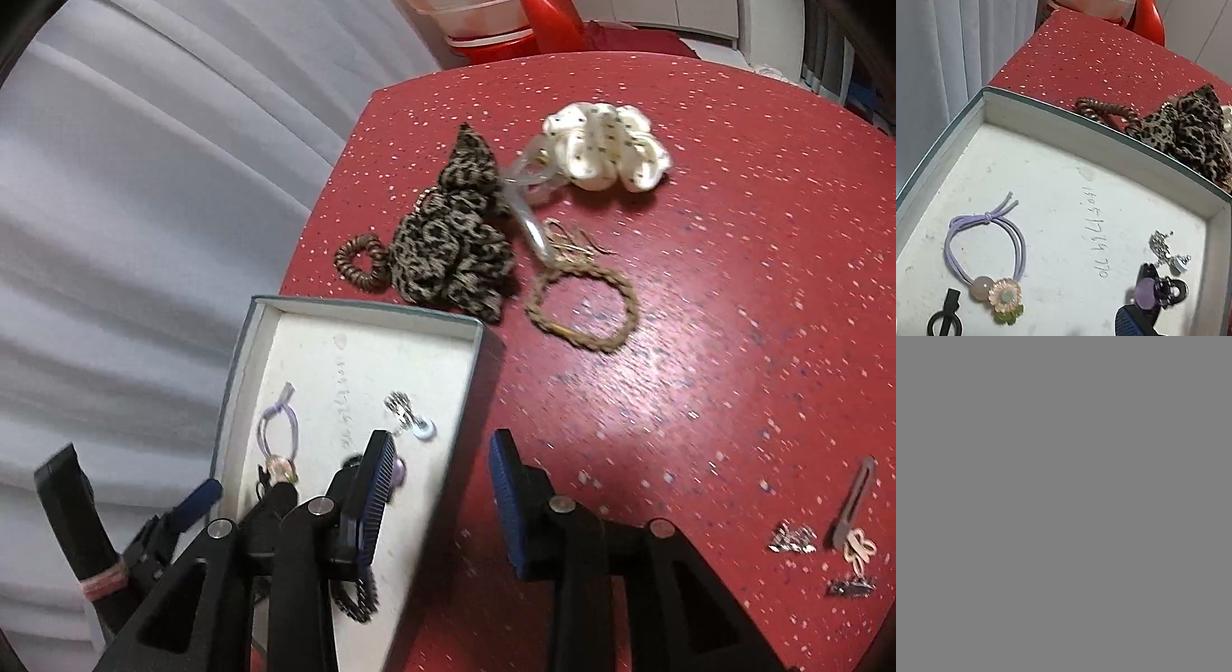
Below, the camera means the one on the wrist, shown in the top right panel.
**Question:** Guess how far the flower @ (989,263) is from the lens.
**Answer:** I'd say 14.9 centimetres.

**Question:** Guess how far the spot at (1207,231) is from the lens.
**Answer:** I'd say 20.4 centimetres.

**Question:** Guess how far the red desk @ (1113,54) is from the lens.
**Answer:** I'd say 33.9 centimetres.

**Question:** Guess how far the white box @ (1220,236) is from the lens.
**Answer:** I'd say 18.5 centimetres.

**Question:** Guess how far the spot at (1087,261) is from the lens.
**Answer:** I'd say 16.3 centimetres.

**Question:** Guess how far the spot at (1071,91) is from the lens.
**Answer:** I'd say 26.4 centimetres.

